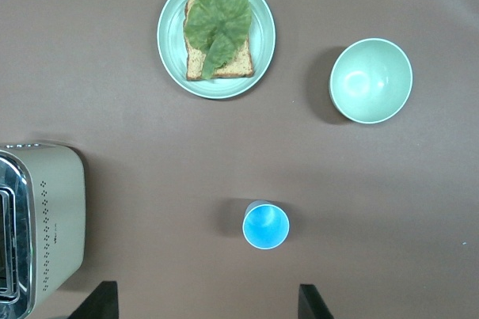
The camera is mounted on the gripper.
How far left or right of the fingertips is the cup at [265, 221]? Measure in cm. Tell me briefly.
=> Should be 8 cm to the right.
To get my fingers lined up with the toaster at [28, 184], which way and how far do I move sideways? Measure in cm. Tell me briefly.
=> From here, 25 cm to the left.
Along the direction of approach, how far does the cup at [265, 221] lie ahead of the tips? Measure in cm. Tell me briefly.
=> 42 cm from the fingertips.
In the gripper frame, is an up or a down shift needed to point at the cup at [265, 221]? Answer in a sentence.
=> The gripper should go down.
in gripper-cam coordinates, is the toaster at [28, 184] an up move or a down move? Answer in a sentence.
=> Go up to aim at the toaster at [28, 184].
